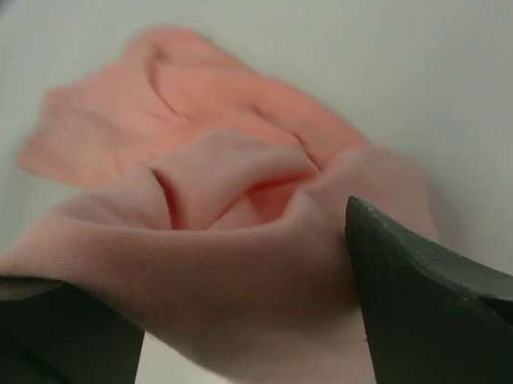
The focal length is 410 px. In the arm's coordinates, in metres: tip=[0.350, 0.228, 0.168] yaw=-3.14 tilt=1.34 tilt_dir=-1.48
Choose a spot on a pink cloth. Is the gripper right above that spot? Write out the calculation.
Pink cloth: at (178, 247)
Going straight down, the gripper lands at: (336, 275)
Gap right in the image ≈ -0.007 m
Gap up in the image ≈ -0.023 m, ignoring height (the point only appears above the landing spot because of the viewpoint)
Image right, in the arm's axes = (cos(yaw), sin(yaw)) = (cos(-3.14), sin(-3.14)) = (-1.000, -0.002)
Image up, in the arm's axes = (-sin(yaw), cos(yaw)) = (0.002, -1.000)
Move = gap right × image right + gap up × image up = -0.007 × (-1.000, -0.002) + (-0.023) × (0.002, -1.000) = (0.007, 0.023) m
Target = tip + move = (0.350, 0.228) + (0.007, 0.023) = (0.357, 0.251) m
Length of the move = √(0.007² + 0.023²) = 0.024 m
Lined up (within 0.02 m)? 0.024 ≥ 0.02, so no
